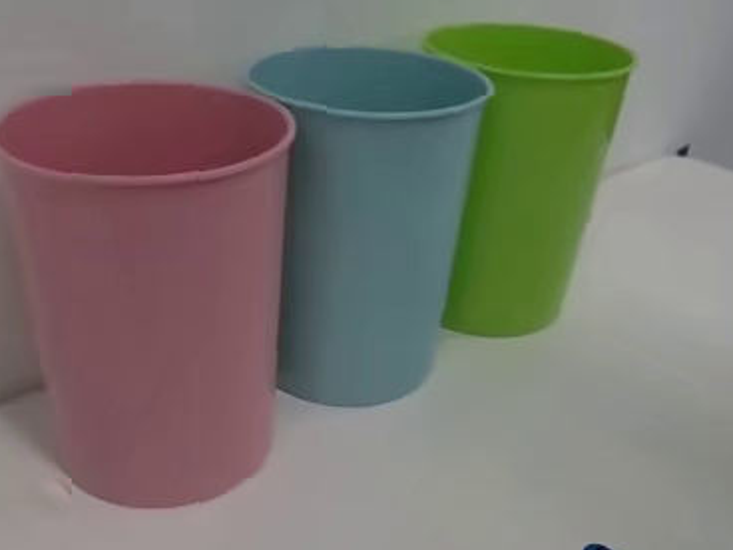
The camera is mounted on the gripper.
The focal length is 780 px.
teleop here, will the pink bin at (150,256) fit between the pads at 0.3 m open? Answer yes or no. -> yes
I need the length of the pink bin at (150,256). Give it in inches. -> about 10.5 in
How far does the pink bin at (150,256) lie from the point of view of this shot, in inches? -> about 15.3 in
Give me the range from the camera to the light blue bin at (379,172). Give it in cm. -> about 47.6 cm
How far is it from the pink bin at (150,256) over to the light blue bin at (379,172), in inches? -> about 6.4 in
